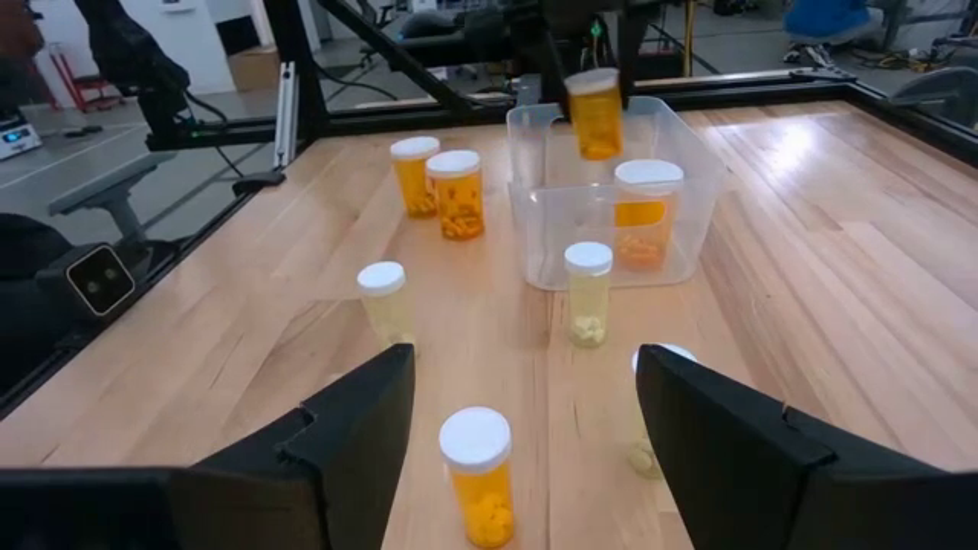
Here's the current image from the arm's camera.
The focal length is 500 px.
With x right, y up, z forward as the camera axes, give the position of the bottle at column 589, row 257 relative to the gripper's fingertips in m. (0.046, 0.029, 0.163)
